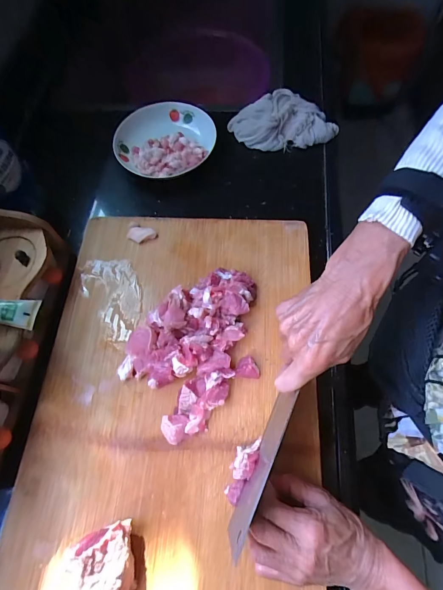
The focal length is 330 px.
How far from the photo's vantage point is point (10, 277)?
0.409m

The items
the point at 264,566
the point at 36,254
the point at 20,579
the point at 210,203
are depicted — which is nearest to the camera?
the point at 264,566

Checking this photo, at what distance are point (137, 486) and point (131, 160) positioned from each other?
1.604ft

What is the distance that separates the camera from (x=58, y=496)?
357mm

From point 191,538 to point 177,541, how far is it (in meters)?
0.014

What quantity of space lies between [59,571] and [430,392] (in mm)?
393

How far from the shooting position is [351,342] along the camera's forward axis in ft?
0.918

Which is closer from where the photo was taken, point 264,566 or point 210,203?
point 264,566

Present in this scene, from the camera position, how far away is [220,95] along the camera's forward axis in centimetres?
99.1

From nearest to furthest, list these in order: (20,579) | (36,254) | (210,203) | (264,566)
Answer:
(264,566)
(20,579)
(36,254)
(210,203)

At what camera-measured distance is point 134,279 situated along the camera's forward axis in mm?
466

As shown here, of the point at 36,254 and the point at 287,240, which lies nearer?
the point at 36,254

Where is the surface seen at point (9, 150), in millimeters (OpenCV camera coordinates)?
(-296, -201, 463)

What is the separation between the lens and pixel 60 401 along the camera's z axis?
0.396 metres

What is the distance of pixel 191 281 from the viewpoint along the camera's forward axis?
0.458m

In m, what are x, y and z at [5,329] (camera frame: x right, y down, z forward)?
(-0.249, 0.039, 0.383)

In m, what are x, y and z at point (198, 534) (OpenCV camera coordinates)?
(-0.023, 0.242, 0.335)

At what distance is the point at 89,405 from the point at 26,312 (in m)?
0.131

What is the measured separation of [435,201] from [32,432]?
466mm

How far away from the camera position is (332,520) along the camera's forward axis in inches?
11.56

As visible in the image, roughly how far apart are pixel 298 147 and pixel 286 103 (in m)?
0.077

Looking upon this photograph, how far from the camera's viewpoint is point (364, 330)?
0.920 ft

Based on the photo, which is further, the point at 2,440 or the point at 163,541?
the point at 2,440
